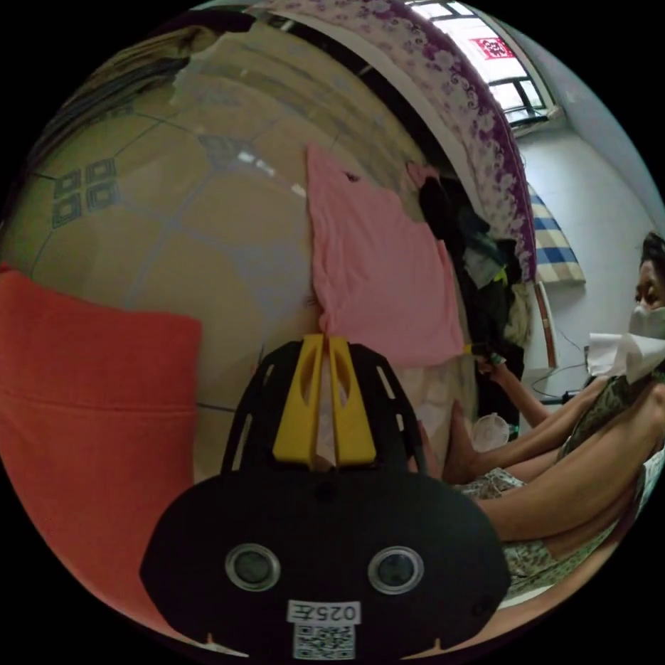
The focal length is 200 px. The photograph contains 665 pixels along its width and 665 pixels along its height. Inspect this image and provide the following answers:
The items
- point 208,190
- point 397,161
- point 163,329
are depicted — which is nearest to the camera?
point 163,329

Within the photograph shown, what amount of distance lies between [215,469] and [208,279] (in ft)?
0.52

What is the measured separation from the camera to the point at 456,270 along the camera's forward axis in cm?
89.8

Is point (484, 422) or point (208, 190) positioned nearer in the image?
point (208, 190)

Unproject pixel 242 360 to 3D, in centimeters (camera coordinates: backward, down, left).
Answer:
(-16.0, 2.3, 7.7)

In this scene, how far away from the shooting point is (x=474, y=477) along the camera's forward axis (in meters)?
0.40

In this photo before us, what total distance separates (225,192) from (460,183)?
1311mm

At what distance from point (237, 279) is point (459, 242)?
1.12m

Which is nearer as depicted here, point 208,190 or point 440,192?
point 208,190

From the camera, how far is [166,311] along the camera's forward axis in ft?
0.40

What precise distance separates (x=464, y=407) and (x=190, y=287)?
3.082 ft

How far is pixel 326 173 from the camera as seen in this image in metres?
0.27

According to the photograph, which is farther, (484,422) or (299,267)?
(484,422)

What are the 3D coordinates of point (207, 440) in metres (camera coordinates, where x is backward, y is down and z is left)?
(-0.127, 0.085, 0.099)

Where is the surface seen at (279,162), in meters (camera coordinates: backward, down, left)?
(-0.219, -0.241, 0.074)

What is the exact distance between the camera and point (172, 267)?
126mm

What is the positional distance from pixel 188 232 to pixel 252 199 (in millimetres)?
86

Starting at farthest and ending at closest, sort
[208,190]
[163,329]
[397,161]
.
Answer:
1. [397,161]
2. [208,190]
3. [163,329]

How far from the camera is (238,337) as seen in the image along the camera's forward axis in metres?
0.16

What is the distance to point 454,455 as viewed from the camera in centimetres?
48.1

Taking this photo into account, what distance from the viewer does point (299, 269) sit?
218mm

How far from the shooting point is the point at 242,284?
0.17 metres

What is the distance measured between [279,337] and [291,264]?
8.3 centimetres
